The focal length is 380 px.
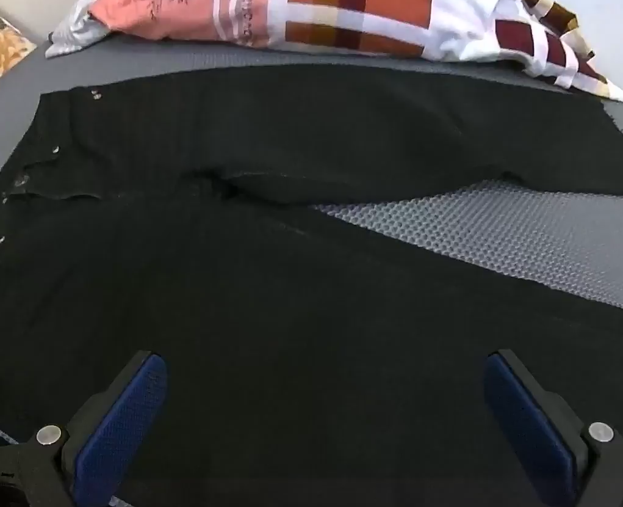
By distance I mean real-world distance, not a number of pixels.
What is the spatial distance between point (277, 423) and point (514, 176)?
0.925 ft

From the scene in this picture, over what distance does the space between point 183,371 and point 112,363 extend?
1.89 inches

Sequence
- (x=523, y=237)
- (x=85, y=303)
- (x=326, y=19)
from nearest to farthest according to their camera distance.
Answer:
(x=85, y=303), (x=523, y=237), (x=326, y=19)

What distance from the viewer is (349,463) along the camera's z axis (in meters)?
0.172

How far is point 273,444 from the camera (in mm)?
178

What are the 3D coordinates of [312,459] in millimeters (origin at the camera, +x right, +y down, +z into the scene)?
(-1, 106, 174)

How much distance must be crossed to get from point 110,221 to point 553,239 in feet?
1.142

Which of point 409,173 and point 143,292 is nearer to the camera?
point 143,292

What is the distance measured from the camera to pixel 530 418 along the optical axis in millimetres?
75

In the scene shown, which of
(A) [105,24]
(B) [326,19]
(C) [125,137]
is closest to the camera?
(C) [125,137]

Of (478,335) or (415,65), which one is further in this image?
(415,65)

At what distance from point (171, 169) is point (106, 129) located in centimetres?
11.7

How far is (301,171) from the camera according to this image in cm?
28.7

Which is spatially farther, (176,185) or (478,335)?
(176,185)

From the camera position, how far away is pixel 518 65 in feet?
1.327

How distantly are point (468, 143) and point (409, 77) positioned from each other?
0.125m

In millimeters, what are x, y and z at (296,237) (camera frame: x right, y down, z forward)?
(-10, -11, 250)

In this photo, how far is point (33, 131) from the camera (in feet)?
1.079

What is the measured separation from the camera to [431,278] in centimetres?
24.0

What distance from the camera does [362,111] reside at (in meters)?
0.340

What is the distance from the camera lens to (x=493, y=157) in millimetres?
307

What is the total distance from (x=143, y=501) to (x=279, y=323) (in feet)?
0.439

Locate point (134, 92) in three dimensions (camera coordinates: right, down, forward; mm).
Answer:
(-202, -179, 363)
